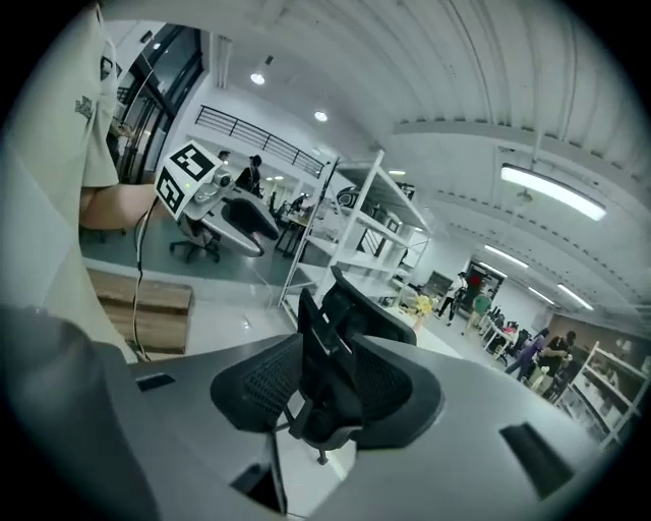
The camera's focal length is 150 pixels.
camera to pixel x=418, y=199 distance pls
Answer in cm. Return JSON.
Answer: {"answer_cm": 279.2}
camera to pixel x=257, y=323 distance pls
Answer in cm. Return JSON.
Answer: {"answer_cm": 153.4}
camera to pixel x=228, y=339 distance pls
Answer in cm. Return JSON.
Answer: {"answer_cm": 118.0}
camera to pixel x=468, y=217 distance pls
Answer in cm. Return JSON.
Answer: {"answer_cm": 300.6}
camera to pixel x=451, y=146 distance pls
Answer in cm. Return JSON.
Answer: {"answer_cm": 144.7}
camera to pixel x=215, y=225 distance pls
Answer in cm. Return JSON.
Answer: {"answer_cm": 18.0}
